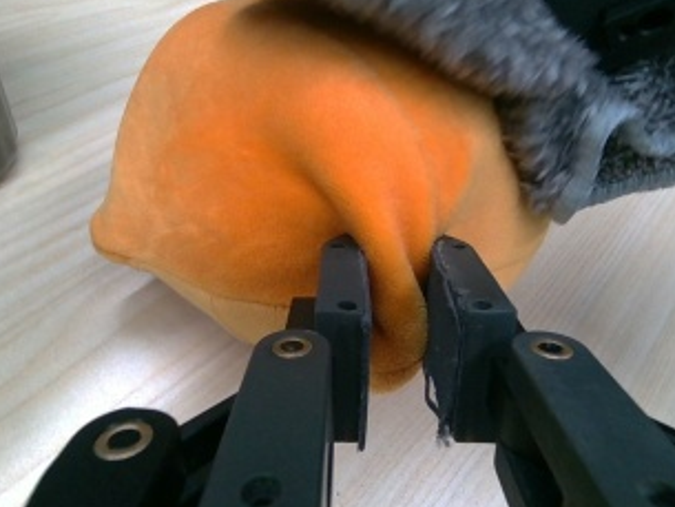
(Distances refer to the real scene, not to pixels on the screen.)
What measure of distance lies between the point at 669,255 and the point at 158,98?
0.24 metres

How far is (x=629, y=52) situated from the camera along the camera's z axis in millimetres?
103

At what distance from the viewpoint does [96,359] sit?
6.21 inches

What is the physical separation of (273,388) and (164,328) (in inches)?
4.66

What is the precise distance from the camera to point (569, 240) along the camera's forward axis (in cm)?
22.7

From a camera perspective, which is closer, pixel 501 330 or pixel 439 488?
pixel 501 330

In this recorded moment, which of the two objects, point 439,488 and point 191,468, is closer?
point 191,468

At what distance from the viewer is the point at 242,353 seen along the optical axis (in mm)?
168

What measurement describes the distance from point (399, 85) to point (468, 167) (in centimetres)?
2.5

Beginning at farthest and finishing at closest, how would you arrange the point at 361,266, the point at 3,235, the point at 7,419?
the point at 3,235 → the point at 7,419 → the point at 361,266

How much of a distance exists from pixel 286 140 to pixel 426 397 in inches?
4.10

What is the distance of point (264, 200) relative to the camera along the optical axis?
0.345ft

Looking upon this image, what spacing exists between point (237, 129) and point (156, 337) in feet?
0.29

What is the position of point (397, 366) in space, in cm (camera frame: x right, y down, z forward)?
(1.2, 2.3, 9.7)

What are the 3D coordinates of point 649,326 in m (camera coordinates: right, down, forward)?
(0.136, 0.032, 0.205)

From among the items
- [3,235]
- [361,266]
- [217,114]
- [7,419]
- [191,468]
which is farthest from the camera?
[3,235]

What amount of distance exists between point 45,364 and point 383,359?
0.12m

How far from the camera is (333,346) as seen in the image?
0.247ft

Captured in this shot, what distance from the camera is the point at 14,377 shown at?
0.15m

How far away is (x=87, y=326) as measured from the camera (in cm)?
16.4

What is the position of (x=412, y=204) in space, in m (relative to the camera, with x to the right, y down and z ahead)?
(0.014, -0.009, 0.092)

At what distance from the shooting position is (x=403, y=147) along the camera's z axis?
0.334 ft
